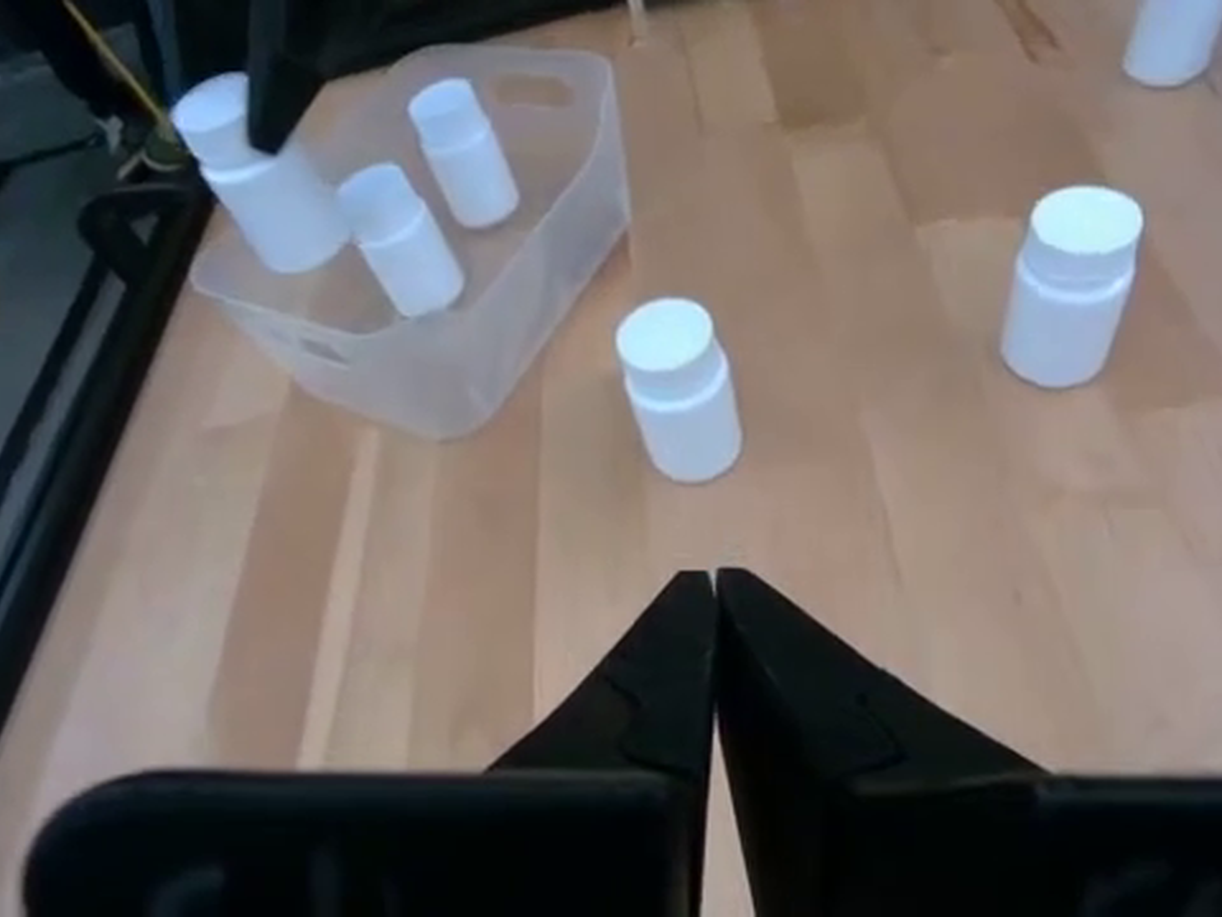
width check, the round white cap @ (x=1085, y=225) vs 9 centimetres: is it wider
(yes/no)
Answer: No
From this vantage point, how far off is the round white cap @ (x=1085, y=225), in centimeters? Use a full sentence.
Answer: In this image, the depth of the round white cap @ (x=1085, y=225) is roughly 28.4 centimetres.
